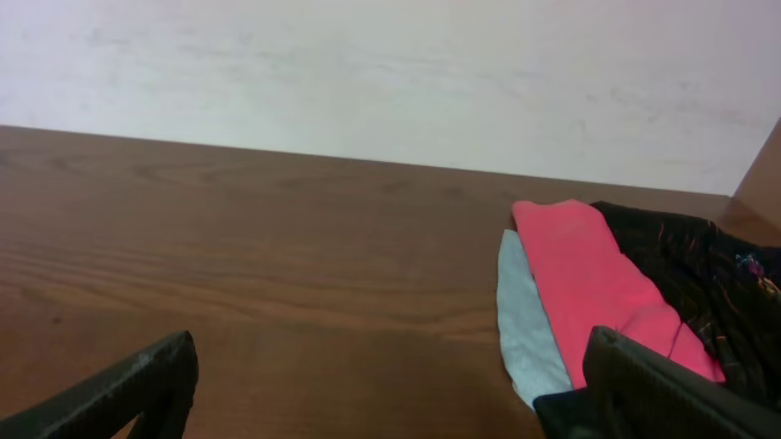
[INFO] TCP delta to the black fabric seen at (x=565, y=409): Right 11.8 cm, down 15.2 cm and forward 11.3 cm.
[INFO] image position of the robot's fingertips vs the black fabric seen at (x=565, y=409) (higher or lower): Higher.
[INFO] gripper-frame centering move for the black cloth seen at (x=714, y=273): Right 31.1 cm and down 13.3 cm.
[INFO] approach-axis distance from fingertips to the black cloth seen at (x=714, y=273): 24.9 cm.
